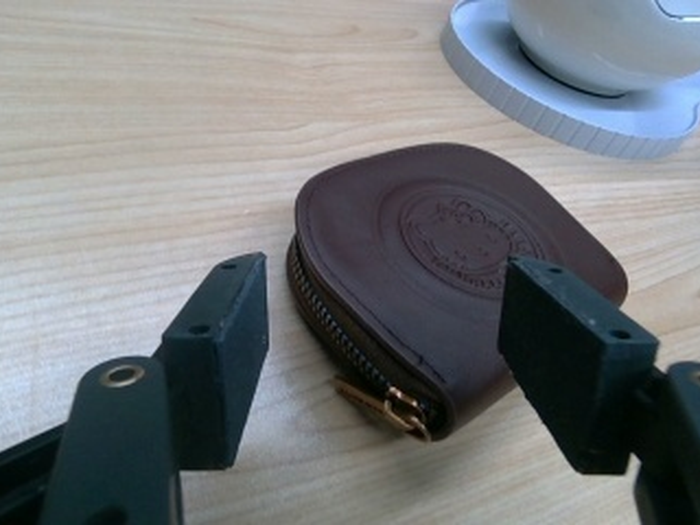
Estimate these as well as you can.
**Find the depth of the spot at pixel 467,335. (Unit: inches) Reply in plain English.**
The camera sees the spot at pixel 467,335 at a depth of 5.0 in.

**Find the depth of the spot at pixel 281,327. (Unit: inches) Reply in plain English.**
The camera sees the spot at pixel 281,327 at a depth of 5.8 in.

**Find the depth of the spot at pixel 462,257. (Unit: inches) Reply in plain English.**
The camera sees the spot at pixel 462,257 at a depth of 5.7 in.

**Find the depth of the spot at pixel 547,123. (Unit: inches) Reply in plain English.**
The camera sees the spot at pixel 547,123 at a depth of 10.2 in.

**Find the depth of the spot at pixel 655,278. (Unit: inches) Reply in plain English.**
The camera sees the spot at pixel 655,278 at a depth of 8.2 in.

**Find the depth of the spot at pixel 359,222. (Unit: inches) Reply in plain English.**
The camera sees the spot at pixel 359,222 at a depth of 5.6 in.

**depth of the spot at pixel 624,480
(Unit: inches) Reply in plain English.**
The spot at pixel 624,480 lies at roughly 5.5 in from the camera.

**Give an estimate of the distance between the spot at pixel 467,335 and the spot at pixel 462,257. (Unit: inches) Reply in plain English.**
In the real scene, the spot at pixel 467,335 and the spot at pixel 462,257 are separated by 1.1 in, point to point.

